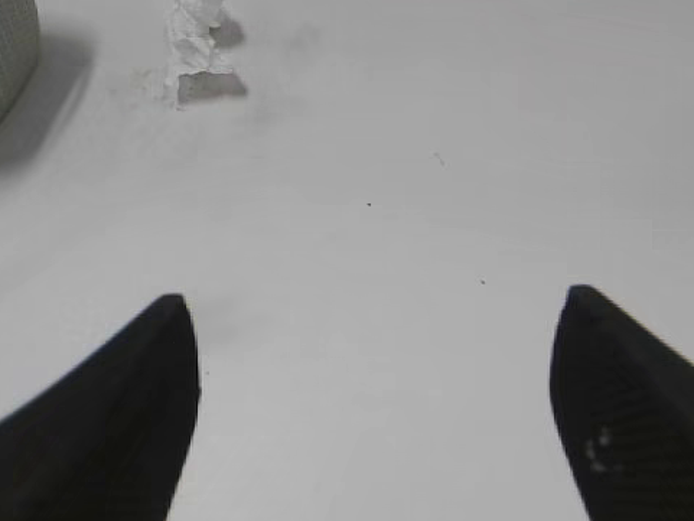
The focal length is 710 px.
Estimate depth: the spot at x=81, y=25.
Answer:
49.9 centimetres
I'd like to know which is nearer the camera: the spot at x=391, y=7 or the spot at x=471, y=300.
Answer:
the spot at x=471, y=300
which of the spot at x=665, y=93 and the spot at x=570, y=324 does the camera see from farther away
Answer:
the spot at x=665, y=93
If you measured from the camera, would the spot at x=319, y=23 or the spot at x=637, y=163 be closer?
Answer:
the spot at x=637, y=163
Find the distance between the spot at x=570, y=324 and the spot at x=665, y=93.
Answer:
37.6 centimetres
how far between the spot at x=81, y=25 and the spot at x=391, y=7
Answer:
21.8 centimetres
